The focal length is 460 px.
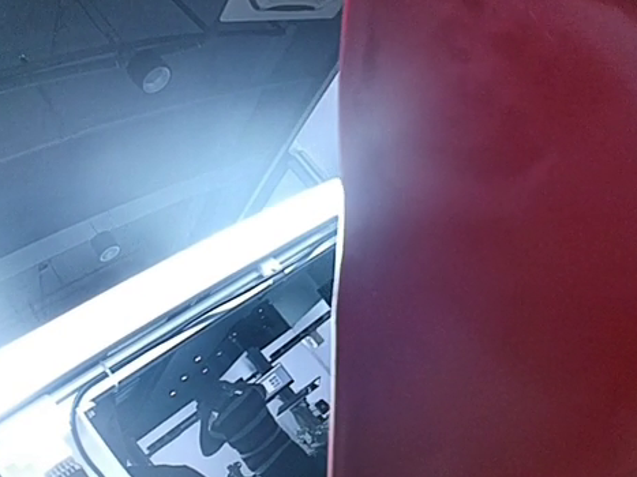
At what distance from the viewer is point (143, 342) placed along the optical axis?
0.465 m

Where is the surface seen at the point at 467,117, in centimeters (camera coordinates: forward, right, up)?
(14.3, 4.8, 4.0)

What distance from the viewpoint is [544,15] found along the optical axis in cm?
15.2

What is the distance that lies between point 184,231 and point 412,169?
3.831 m

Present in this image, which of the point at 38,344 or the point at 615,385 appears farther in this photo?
the point at 38,344

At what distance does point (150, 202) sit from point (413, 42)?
3265mm

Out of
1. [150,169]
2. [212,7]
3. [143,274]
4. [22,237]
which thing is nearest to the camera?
[143,274]

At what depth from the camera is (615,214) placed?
14.2cm

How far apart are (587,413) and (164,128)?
294.2cm

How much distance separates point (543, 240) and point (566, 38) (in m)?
0.083

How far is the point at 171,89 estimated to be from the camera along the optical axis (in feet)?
8.263

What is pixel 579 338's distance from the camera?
13.5 cm

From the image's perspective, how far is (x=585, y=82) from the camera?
0.149 m

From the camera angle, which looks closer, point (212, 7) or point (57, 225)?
point (212, 7)

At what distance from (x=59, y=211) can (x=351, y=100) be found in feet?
9.796

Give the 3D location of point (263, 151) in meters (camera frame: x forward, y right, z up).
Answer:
(3.765, -0.449, 0.715)

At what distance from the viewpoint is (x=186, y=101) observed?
2.697 meters

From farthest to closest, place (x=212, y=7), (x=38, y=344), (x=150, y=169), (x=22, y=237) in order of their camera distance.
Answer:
(x=150, y=169) → (x=22, y=237) → (x=212, y=7) → (x=38, y=344)

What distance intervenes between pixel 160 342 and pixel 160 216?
311.4 centimetres

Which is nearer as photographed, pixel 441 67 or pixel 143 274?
pixel 441 67

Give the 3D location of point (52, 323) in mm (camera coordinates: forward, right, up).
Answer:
(410, -270, -82)

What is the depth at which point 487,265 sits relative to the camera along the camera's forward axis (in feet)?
0.449

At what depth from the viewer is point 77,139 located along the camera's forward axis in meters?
2.316
